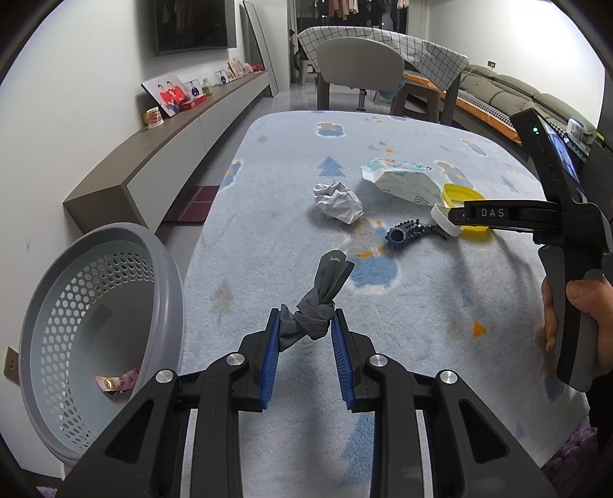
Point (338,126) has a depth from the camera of 0.409 metres.
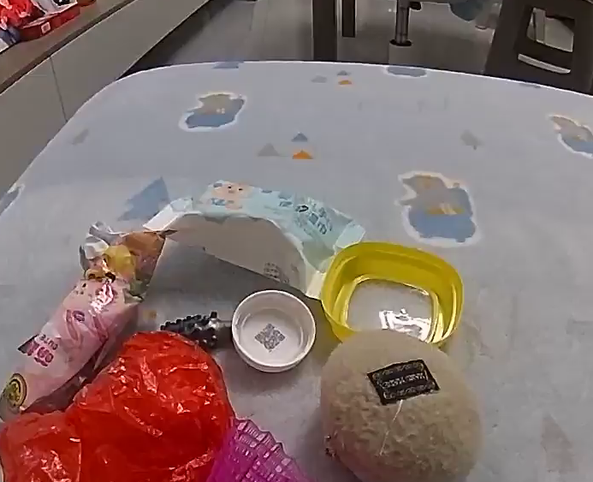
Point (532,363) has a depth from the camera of 0.250 metres.
